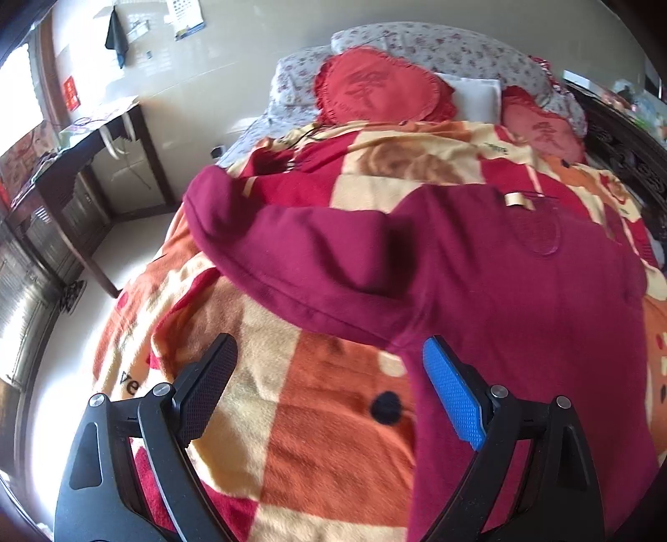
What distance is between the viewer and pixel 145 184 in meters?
1.381

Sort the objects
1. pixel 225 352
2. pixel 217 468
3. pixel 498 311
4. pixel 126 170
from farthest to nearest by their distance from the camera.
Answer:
1. pixel 126 170
2. pixel 498 311
3. pixel 217 468
4. pixel 225 352

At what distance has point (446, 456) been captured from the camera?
0.475 ft

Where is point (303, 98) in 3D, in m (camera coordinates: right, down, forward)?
(-0.092, -0.618, 0.752)

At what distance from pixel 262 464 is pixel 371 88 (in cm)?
83.4

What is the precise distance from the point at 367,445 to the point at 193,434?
0.510 ft

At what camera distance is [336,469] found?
15.9 cm

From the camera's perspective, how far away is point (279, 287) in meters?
0.246

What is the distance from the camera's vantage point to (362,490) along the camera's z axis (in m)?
0.145

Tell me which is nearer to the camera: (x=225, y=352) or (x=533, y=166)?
(x=225, y=352)

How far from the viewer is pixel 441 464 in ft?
0.464

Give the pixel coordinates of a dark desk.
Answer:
(84, 166)

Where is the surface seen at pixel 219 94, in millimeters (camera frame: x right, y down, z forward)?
(-581, -941, 1014)

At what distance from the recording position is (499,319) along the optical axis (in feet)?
0.680

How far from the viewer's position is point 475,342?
0.646 feet

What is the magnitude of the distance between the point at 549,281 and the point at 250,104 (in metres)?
1.400

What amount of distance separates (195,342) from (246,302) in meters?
0.066
